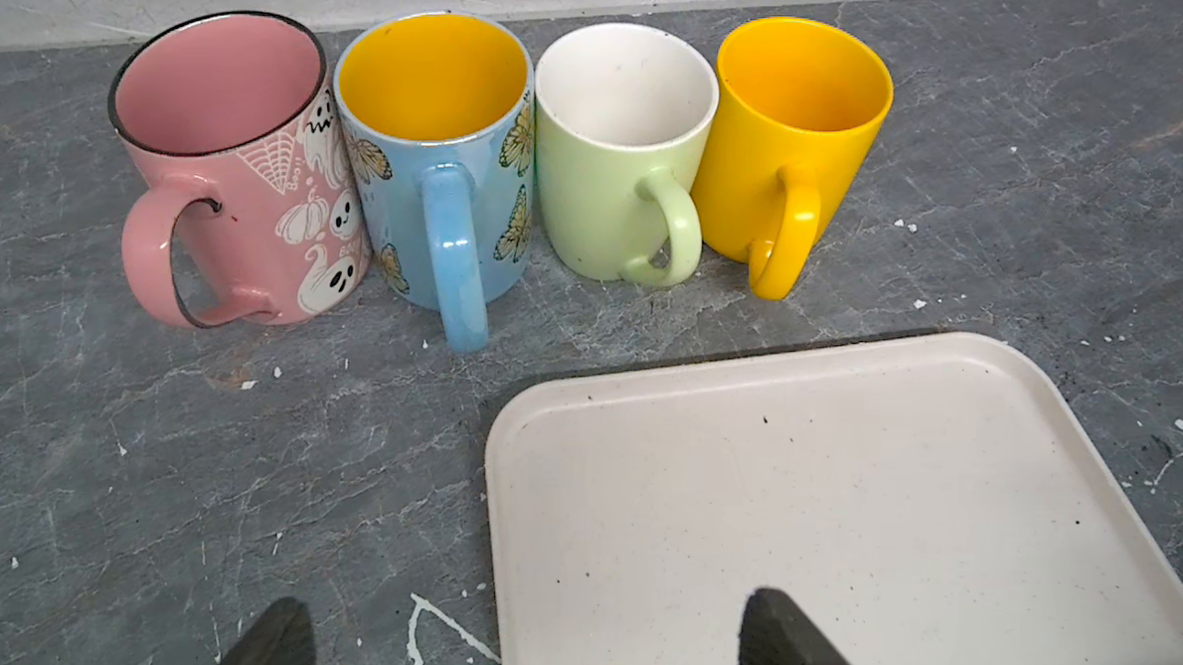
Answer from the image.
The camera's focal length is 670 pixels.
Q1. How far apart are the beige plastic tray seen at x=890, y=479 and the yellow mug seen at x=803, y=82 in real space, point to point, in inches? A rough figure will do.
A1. 7 in

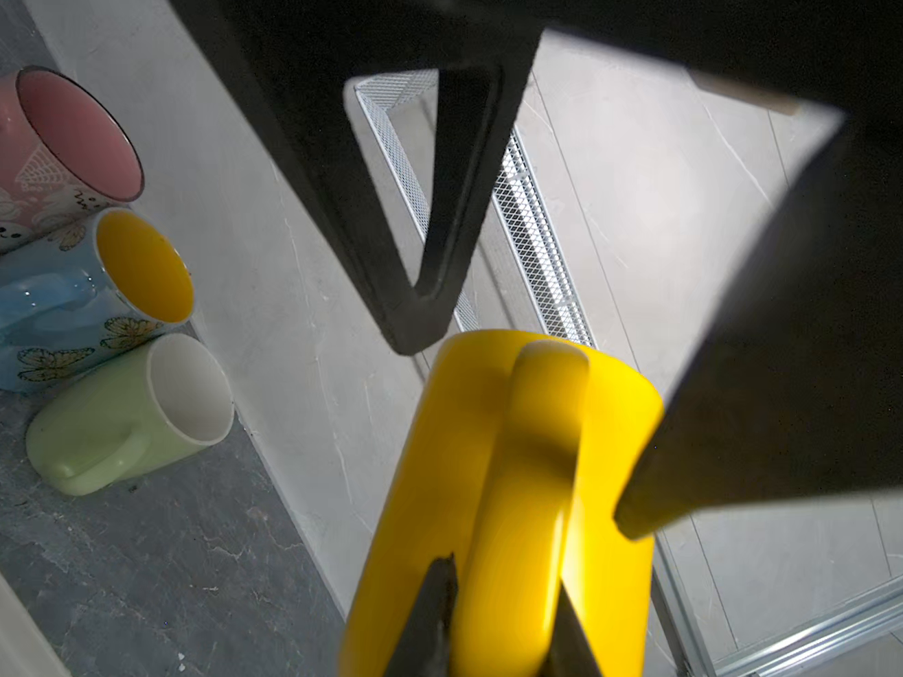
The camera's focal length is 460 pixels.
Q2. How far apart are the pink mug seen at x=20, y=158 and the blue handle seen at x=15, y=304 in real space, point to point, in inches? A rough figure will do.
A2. 4 in

